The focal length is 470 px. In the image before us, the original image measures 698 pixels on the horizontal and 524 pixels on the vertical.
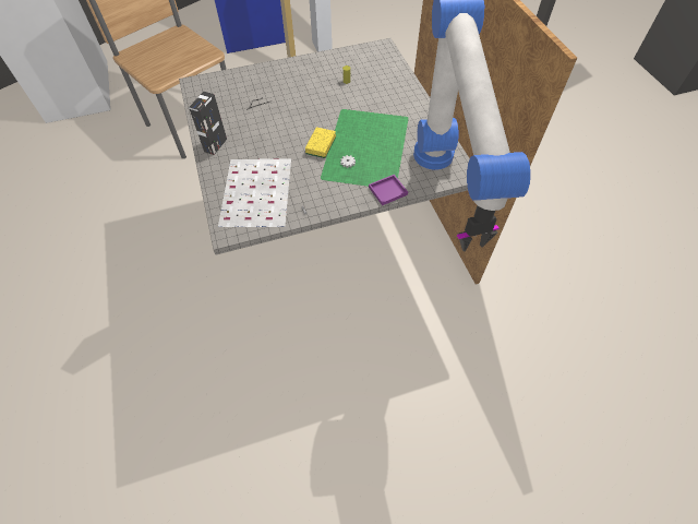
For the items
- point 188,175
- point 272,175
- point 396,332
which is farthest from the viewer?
point 188,175

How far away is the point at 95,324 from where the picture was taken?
210.2 cm

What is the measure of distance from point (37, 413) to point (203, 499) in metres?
0.780

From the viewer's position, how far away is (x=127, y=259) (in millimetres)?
2296

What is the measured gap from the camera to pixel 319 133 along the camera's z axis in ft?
5.474

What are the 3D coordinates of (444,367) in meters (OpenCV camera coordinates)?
(0.400, 0.442, 1.985)

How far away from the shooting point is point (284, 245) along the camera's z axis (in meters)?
2.338

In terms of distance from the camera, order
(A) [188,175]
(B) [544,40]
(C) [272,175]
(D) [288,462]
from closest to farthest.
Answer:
(B) [544,40] < (C) [272,175] < (D) [288,462] < (A) [188,175]

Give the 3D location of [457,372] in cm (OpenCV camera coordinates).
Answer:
(45.2, 46.1, 197.2)

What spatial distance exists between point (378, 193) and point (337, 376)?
82.6cm

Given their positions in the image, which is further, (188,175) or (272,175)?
(188,175)

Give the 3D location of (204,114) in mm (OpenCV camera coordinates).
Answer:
(-466, -476, 1525)

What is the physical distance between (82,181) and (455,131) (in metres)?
2.085

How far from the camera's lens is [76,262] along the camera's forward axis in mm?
2287

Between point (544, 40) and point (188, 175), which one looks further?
point (188, 175)

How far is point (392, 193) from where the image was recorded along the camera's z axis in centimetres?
154.7

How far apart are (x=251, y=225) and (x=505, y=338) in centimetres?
122.5

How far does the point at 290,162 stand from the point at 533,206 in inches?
56.39

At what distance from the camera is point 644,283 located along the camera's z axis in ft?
7.239

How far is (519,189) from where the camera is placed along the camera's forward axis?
1.071 m

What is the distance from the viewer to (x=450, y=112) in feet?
4.797

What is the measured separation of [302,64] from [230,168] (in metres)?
0.624
